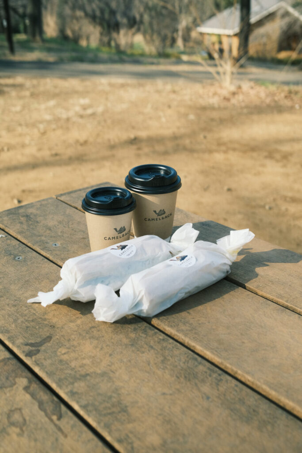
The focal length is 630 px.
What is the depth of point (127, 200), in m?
0.982
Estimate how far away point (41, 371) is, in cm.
81.6
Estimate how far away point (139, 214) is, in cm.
105.1
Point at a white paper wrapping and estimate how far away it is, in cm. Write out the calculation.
Position in the image: (114, 265)
Edge pixels: (27, 301), (197, 231)
Size in pixels = sqrt((197 - 27)^2 + (301 - 231)^2) = 184 px
Real size ≈ 27.3 cm
Distance from the camera = focal length * real size / size in pixels = 630 * 27.3 / 184 = 93.5 cm
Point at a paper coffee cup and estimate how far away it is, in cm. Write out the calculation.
Position in the image: (154, 198)
Edge pixels: (153, 164), (154, 233)
Size in pixels = sqrt((154 - 153)^2 + (233 - 164)^2) = 69 px
Real size ≈ 11.5 cm
Distance from the camera = focal length * real size / size in pixels = 630 * 11.5 / 69 = 105.0 cm
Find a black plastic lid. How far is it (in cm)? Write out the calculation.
Position in the image: (153, 179)
Edge pixels: (125, 178), (180, 180)
Size in pixels = sqrt((180 - 125)^2 + (180 - 178)^2) = 55 px
Real size ≈ 9.0 cm
Distance from the camera = focal length * real size / size in pixels = 630 * 9.0 / 55 = 103.1 cm
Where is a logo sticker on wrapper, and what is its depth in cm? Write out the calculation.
Position in the image: (123, 250)
Edge pixels: (109, 250), (135, 250)
Size in pixels = 135 - 109 = 26 px
Real size ≈ 4.1 cm
Distance from the camera = focal length * real size / size in pixels = 630 * 4.1 / 26 = 99.3 cm
